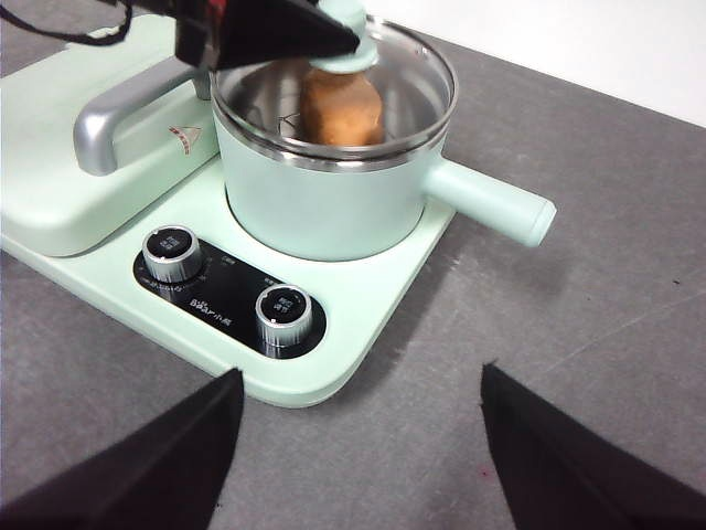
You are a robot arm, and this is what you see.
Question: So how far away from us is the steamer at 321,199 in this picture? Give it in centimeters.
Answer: ~29.8 cm

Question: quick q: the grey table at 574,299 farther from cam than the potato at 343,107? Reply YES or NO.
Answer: YES

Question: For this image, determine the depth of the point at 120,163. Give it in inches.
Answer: ~13.1 in

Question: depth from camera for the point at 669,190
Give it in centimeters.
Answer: ~51.8 cm

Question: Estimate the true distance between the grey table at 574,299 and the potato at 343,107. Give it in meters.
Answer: ~0.246 m

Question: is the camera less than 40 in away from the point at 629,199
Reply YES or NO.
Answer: YES

